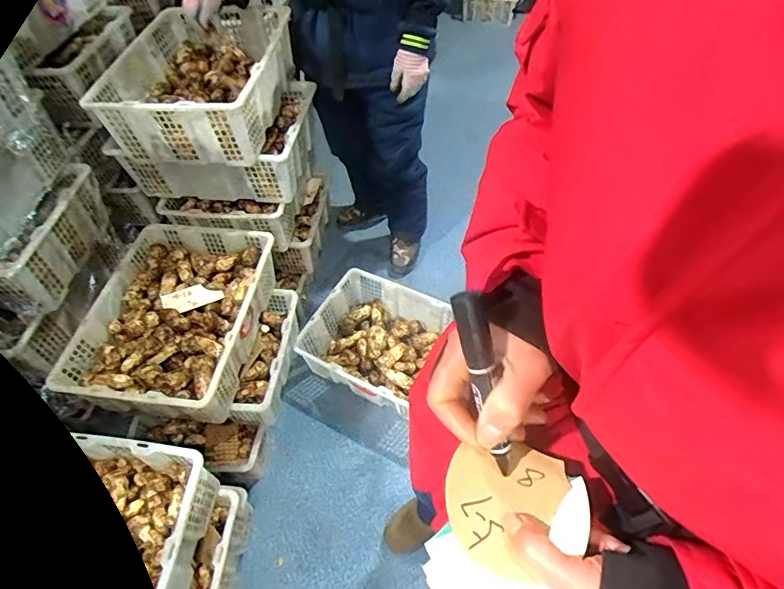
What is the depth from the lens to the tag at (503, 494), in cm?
31.0
